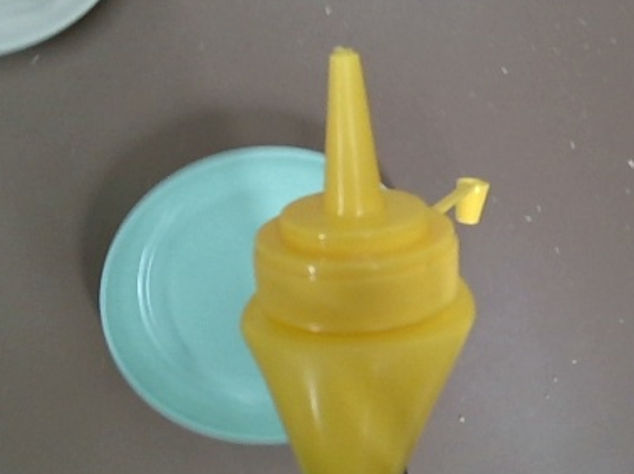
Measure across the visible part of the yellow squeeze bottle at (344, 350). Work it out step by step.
Real span ≈ 3.8 cm
Edges: (243, 318), (443, 381)
Span in pixels = √((443 − 243)² + (381 − 318)²) = 210 px
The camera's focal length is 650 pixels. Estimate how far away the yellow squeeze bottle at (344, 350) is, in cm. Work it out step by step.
Depth = focal length × real span / span in pixels = 650 × 3.8 / 210 = 11.8 cm
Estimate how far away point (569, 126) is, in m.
0.416
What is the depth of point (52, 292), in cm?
38.1
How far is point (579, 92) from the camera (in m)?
0.408
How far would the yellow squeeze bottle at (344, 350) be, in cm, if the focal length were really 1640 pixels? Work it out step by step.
Depth = focal length × real span / span in pixels = 1640 × 3.8 / 210 = 29.7 cm
